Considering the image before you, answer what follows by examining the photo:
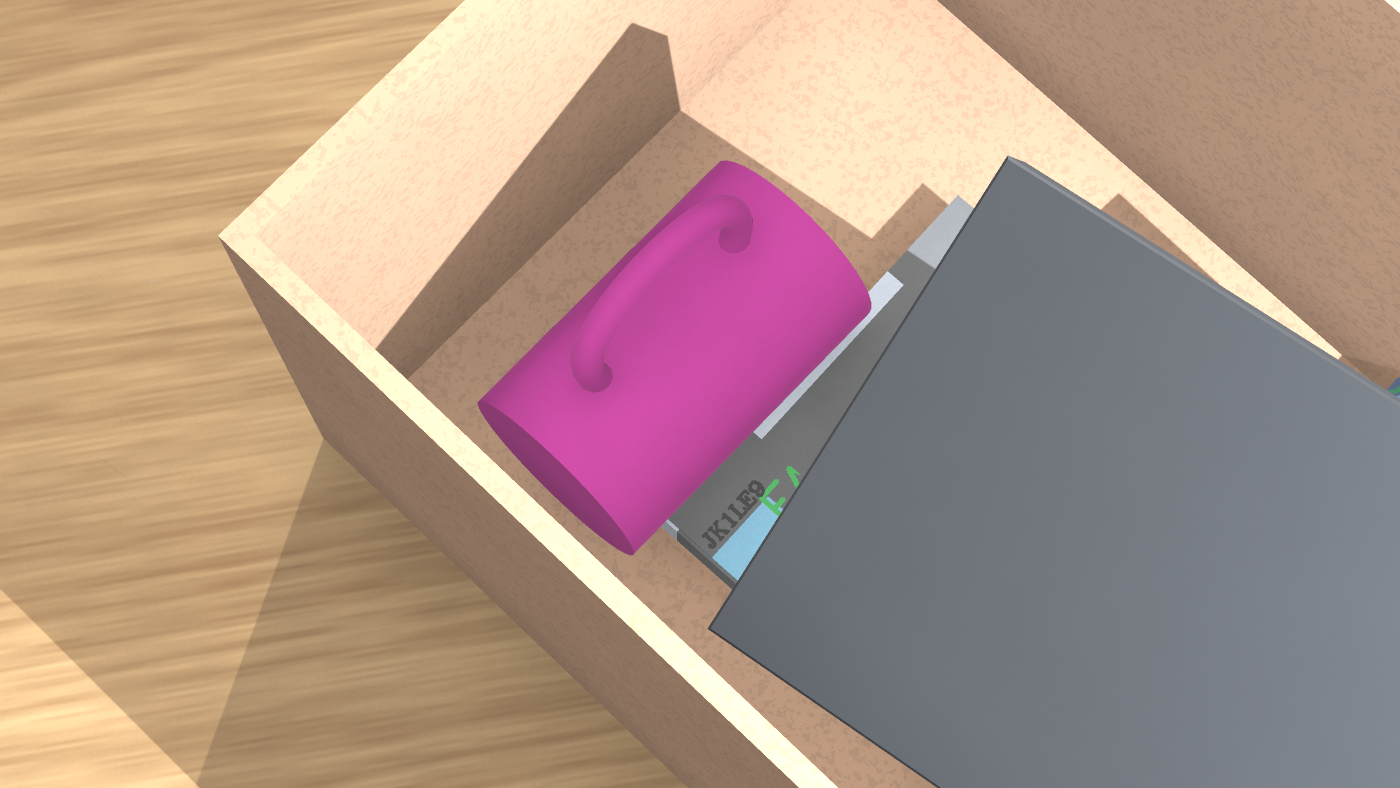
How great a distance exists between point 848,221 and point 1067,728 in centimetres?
26.8

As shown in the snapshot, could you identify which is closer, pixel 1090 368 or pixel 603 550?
pixel 1090 368

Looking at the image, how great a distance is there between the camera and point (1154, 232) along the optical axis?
928 mm

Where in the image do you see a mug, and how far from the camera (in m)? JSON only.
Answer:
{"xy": [677, 355], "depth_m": 0.845}

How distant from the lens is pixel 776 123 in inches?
36.84

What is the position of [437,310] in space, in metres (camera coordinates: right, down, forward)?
(-0.084, -0.027, 0.880)

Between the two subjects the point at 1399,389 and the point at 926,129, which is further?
the point at 926,129

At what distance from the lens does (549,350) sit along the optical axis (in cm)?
85.6

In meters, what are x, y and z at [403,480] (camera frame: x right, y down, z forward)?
(-0.088, 0.026, 0.817)

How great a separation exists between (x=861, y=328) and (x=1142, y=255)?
8.42 inches

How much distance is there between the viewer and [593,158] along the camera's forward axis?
0.894 m

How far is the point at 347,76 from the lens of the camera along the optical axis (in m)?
0.941

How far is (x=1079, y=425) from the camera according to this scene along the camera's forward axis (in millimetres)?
702

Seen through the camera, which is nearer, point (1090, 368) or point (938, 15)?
point (1090, 368)

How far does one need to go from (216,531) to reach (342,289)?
148 millimetres

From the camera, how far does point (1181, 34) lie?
82.3 centimetres

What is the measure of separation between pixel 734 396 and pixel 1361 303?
7.95 inches

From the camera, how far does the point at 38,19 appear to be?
0.945 metres
